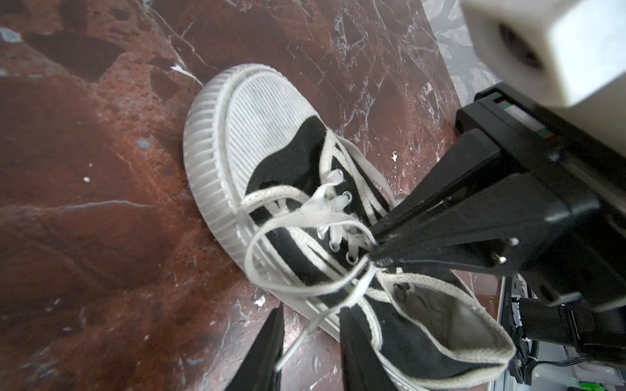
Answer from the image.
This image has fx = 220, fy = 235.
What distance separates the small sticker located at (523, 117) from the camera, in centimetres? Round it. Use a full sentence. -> The range from the camera to the small sticker located at (523, 117) is 11 centimetres.
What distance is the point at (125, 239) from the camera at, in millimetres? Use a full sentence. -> The point at (125, 239) lies at roughly 100 millimetres from the camera.
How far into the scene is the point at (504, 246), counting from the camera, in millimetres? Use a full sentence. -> Relative to the camera, the point at (504, 246) sits at a depth of 103 millimetres.
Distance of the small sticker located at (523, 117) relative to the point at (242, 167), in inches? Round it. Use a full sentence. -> A string stretched from the point at (242, 167) to the small sticker located at (523, 117) would measure 5 inches.
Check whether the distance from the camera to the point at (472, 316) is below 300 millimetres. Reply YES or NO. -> YES
